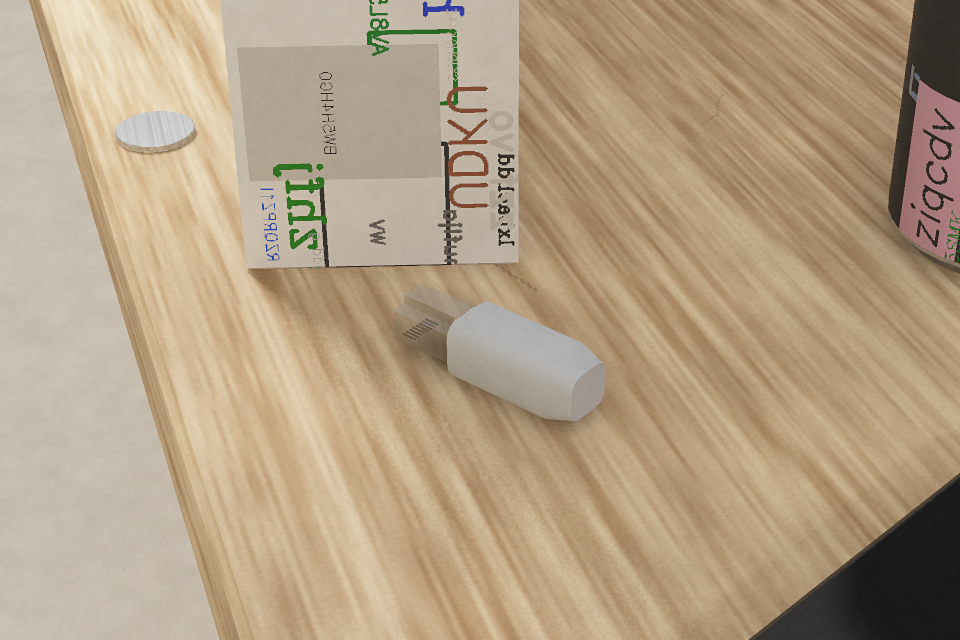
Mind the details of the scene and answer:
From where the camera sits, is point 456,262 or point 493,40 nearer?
point 493,40

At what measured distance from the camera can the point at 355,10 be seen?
1.154 feet

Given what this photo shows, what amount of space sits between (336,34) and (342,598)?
12.0 cm

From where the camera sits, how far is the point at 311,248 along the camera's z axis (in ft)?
1.25

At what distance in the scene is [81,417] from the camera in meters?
1.72

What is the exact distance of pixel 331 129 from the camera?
0.37m

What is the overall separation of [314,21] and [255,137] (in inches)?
1.15

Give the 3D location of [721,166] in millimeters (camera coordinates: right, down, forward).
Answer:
(58, -37, 423)

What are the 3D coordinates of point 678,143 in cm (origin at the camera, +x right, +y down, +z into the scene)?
(4.9, -4.4, 43.3)

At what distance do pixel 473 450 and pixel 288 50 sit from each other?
0.301 feet

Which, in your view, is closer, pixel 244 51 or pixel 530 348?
pixel 530 348

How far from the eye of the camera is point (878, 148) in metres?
0.43

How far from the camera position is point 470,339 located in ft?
1.11

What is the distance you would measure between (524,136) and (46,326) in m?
1.49

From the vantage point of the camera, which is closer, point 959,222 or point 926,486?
point 926,486

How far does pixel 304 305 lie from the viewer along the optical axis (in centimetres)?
37.3

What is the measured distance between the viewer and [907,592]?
28.3 centimetres
